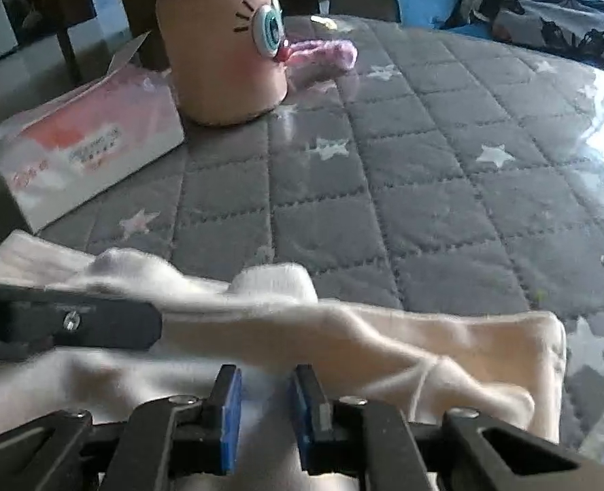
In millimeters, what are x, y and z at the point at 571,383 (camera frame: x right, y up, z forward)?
(104, -52, 169)

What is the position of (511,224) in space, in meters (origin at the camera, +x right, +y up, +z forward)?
(0.105, 0.011, 0.238)

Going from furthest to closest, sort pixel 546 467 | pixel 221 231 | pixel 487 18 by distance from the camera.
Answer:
pixel 487 18
pixel 221 231
pixel 546 467

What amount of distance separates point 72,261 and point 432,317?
181mm

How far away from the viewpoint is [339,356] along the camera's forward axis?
0.155 metres

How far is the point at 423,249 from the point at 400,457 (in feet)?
0.550

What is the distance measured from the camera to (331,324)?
16.1cm

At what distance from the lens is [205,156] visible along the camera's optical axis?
0.325m

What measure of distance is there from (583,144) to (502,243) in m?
0.119

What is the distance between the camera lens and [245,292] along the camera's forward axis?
0.194 meters

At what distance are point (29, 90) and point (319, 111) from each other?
314.5cm

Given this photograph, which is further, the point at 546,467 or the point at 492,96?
the point at 492,96

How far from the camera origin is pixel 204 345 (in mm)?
174

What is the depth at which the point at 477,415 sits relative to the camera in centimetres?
8.8

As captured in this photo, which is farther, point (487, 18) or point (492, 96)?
point (487, 18)

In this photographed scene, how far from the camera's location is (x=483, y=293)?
209mm

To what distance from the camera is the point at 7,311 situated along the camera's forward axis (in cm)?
10.5
